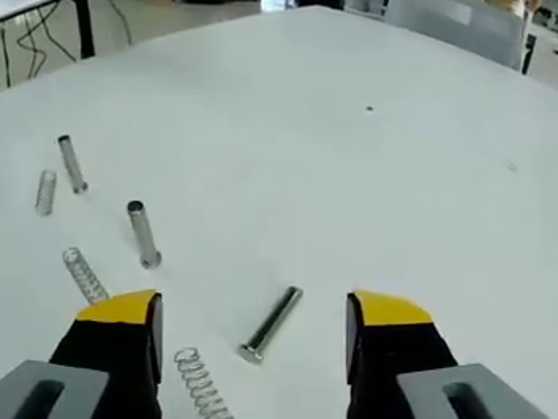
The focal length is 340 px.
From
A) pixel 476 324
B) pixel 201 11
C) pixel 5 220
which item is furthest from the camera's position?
pixel 201 11

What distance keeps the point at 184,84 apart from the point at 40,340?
1.353ft

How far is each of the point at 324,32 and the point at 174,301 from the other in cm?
76.5

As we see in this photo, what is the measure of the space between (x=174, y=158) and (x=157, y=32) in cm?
307.7

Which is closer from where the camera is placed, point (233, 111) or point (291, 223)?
point (291, 223)

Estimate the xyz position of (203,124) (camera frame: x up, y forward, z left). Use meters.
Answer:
(0.103, 0.389, 0.092)

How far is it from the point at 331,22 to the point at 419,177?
0.706 m

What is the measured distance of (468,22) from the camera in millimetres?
789

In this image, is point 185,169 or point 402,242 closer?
point 402,242

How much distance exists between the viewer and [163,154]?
339mm

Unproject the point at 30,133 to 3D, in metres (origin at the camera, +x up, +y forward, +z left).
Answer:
(0.087, 0.345, 0.325)

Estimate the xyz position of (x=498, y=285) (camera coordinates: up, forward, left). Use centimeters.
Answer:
(-7.5, 24.4, -19.2)

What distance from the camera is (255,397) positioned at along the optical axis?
0.587 ft

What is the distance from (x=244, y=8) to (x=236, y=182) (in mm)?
4122

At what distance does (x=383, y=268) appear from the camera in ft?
0.845

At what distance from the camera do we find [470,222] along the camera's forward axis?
29.9 centimetres

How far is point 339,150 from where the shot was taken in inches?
14.56

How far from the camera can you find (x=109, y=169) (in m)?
0.312

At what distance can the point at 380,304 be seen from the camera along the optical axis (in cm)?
9.7

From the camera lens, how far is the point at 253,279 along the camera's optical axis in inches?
9.54

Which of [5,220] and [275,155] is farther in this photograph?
[275,155]

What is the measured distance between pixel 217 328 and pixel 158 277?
0.059 metres

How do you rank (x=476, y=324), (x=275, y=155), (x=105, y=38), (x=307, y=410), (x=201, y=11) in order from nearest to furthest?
(x=307, y=410), (x=476, y=324), (x=275, y=155), (x=105, y=38), (x=201, y=11)
